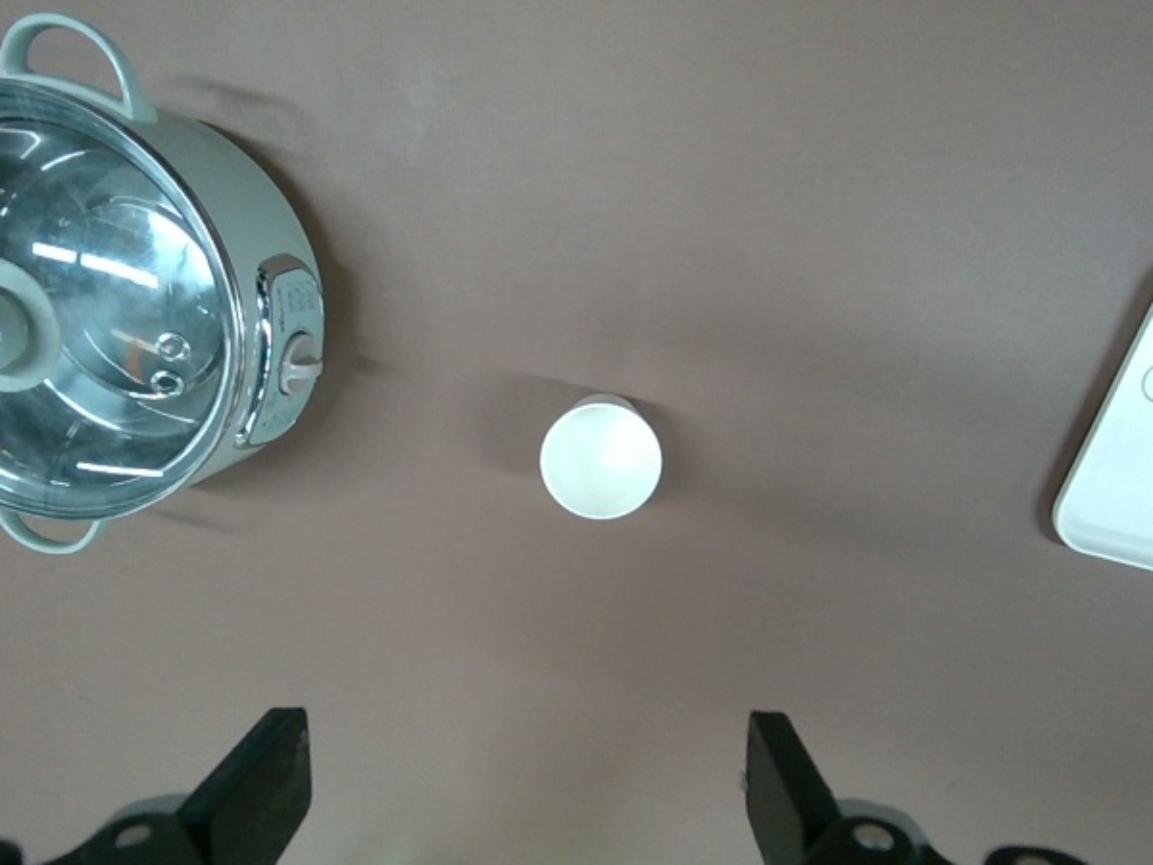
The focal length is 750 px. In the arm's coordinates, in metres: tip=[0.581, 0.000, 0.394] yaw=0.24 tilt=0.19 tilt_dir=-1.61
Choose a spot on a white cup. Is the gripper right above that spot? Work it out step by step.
White cup: pixel (600, 460)
Spot straight below the gripper: (584, 432)
Offset right in the picture ≈ 0.010 m
Offset up in the picture ≈ -0.018 m
Picture right, in the arm's axes = (cos(yaw), sin(yaw)) = (cos(0.24), sin(0.24)) = (0.971, 0.238)
Picture up, in the arm's axes = (-sin(yaw), cos(yaw)) = (-0.238, 0.971)
Move = offset right * picture right + offset up * picture up = 0.010 * (0.971, 0.238) + (-0.018) * (-0.238, 0.971) = (0.014, -0.015) m
Goal = tip + move = (0.581, 0.000) + (0.014, -0.015) = (0.595, -0.015) m
Length of the move = sqrt(0.014^2 + (-0.015)^2) = 0.021 m
Lined up (within 0.02 m)? 0.021 >= 0.02, so no
